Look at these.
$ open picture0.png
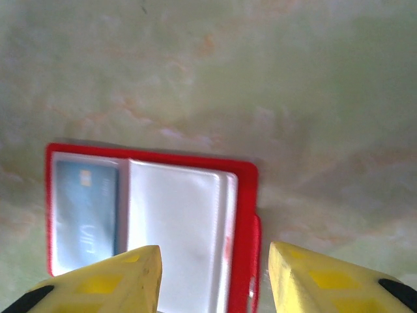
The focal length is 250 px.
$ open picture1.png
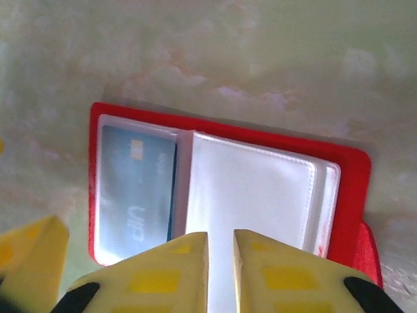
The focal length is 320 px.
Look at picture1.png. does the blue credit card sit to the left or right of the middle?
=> Left.
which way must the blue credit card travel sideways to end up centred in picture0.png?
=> Right.
